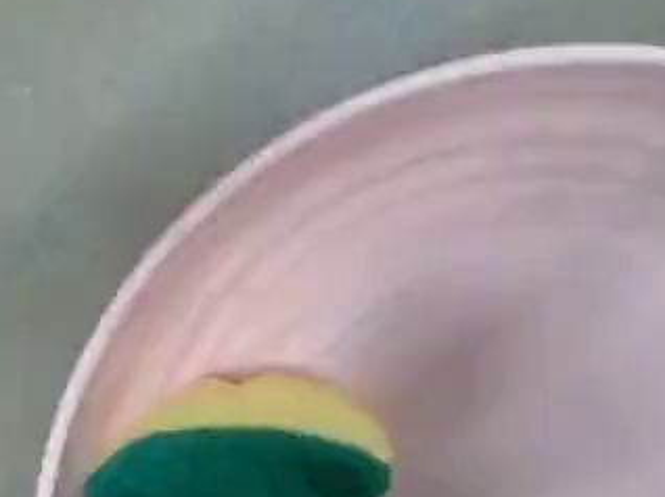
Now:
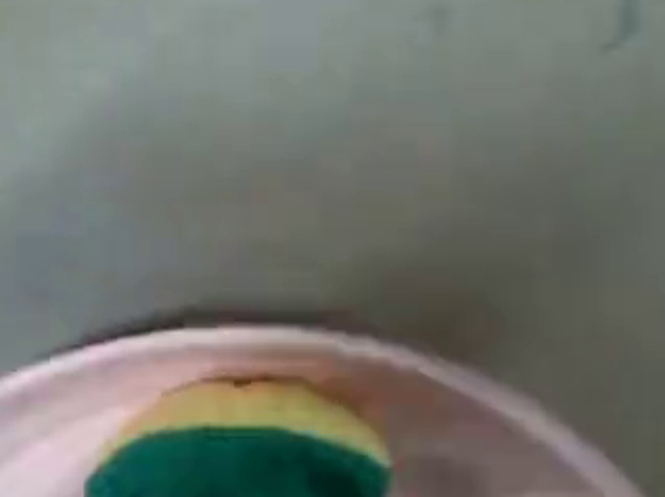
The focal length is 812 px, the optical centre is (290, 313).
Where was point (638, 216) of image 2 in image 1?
out of view
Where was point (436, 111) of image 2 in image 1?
out of view
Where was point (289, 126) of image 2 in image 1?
out of view
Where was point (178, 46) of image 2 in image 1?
out of view
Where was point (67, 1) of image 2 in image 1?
out of view
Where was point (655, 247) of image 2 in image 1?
out of view
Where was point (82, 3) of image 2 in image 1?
out of view
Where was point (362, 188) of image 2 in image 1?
out of view
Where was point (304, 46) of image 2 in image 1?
out of view
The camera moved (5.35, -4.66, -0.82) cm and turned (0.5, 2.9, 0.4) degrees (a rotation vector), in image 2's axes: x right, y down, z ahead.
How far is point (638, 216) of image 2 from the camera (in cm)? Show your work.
Match in image 1: out of view, so can't triangulate
Estimated depth ≈ 16.6 cm
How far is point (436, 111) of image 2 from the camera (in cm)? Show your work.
Match in image 1: out of view, so can't triangulate
Estimated depth ≈ 16.1 cm
